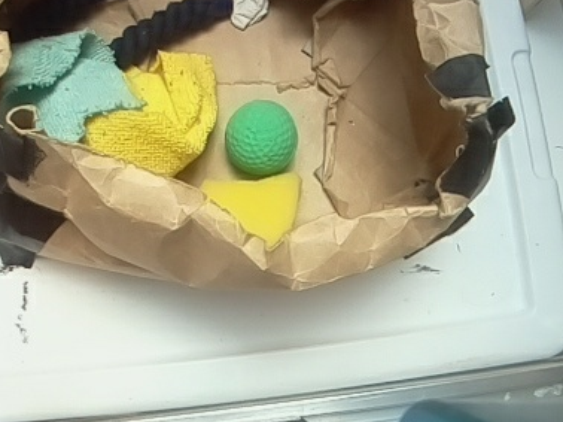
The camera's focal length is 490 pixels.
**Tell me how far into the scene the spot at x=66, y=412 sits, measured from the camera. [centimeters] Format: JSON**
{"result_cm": 25.1}

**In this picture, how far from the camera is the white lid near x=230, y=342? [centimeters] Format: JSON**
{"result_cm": 27.1}

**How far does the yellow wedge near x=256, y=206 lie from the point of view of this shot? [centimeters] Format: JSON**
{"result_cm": 26.5}

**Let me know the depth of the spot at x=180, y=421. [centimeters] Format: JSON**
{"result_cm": 26.1}

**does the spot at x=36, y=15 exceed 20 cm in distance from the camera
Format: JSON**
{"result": true}

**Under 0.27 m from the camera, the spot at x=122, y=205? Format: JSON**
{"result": true}

